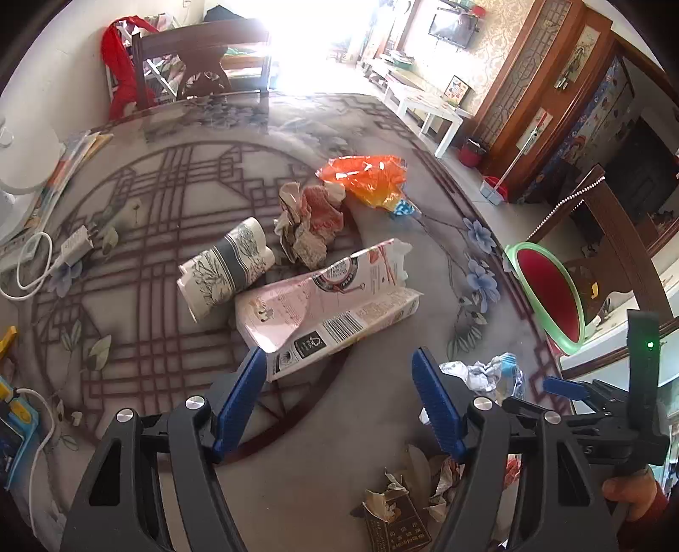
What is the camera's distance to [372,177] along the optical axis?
10.78 inches

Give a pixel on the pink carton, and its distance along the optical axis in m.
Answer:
(323,306), 0.194 m

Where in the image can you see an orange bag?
(365, 178)

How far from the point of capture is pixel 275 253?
0.253 metres

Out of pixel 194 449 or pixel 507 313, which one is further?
pixel 507 313

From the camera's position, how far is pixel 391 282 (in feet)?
0.769

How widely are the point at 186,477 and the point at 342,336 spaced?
0.497 feet

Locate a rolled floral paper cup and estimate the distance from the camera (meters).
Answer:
(225, 268), 0.177 meters

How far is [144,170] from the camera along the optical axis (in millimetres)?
276

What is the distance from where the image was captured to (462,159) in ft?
6.691

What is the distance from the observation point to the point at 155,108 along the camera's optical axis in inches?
14.77

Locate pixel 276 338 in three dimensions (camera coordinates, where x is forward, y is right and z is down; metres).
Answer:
(0.160, -0.040, 0.033)

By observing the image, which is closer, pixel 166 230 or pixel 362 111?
pixel 166 230

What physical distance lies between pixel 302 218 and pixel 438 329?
0.565 ft

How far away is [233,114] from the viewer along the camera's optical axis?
0.386 m

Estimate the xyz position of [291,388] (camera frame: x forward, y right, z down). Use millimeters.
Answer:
(195, -38, 82)

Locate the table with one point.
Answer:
[170, 238]

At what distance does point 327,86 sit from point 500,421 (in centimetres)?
333.5

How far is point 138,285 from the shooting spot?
20.2cm

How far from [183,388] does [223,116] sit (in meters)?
0.458

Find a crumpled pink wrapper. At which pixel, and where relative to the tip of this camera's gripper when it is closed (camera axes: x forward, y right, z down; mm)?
(310, 221), offset (103, -26, -94)

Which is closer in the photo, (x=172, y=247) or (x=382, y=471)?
(x=382, y=471)
